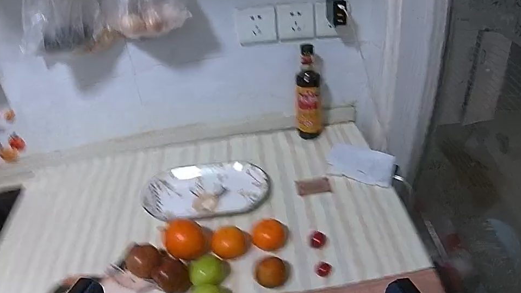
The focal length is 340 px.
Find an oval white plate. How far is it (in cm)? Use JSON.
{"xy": [206, 191], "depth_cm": 75.5}
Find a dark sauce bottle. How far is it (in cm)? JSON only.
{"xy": [309, 101], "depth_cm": 78.0}
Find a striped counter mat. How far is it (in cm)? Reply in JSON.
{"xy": [94, 207], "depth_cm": 77.2}
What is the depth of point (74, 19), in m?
0.56
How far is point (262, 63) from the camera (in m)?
0.78
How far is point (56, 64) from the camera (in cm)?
71.6
